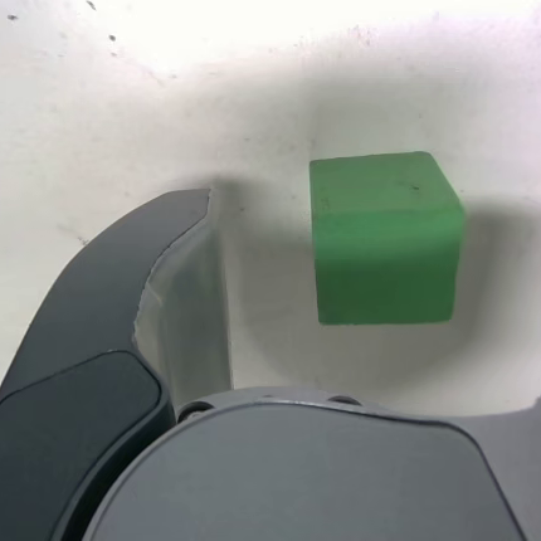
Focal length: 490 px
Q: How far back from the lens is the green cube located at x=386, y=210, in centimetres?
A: 13.1 cm
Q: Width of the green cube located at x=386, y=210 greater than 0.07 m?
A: No
